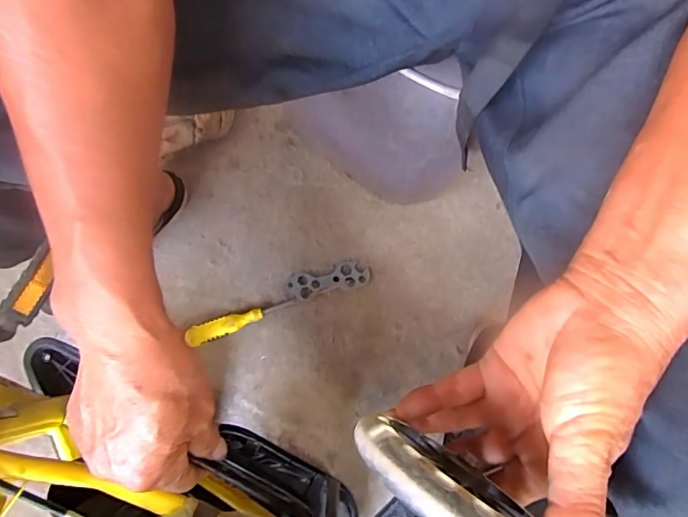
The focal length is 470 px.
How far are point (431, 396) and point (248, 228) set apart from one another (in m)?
0.51

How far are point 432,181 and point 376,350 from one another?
24.9 centimetres

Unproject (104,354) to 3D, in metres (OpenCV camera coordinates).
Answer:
(-0.121, 0.049, 0.237)

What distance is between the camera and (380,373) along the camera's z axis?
0.67 metres

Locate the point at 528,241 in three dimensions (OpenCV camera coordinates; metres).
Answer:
(0.117, -0.011, 0.298)

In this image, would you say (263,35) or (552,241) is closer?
(552,241)

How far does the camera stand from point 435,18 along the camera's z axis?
326 mm

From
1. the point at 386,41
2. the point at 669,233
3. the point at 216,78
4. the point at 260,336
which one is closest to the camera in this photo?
the point at 669,233

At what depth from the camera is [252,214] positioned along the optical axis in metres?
0.71

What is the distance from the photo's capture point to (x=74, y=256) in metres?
0.22

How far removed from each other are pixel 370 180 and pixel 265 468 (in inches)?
15.64

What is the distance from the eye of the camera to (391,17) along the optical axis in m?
0.34

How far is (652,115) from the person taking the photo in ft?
0.77

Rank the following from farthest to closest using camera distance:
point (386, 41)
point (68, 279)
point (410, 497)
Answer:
point (386, 41), point (68, 279), point (410, 497)

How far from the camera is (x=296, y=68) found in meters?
0.35

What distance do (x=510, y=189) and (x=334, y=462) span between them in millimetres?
472

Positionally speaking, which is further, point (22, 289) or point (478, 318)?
point (478, 318)

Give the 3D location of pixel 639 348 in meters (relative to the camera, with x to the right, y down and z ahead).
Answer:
(0.125, 0.038, 0.199)

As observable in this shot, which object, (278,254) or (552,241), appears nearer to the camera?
(552,241)

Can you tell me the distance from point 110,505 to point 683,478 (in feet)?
1.14

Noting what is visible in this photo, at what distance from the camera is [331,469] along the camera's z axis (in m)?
0.63

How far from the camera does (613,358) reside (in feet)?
0.65

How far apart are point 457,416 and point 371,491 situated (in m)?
0.43
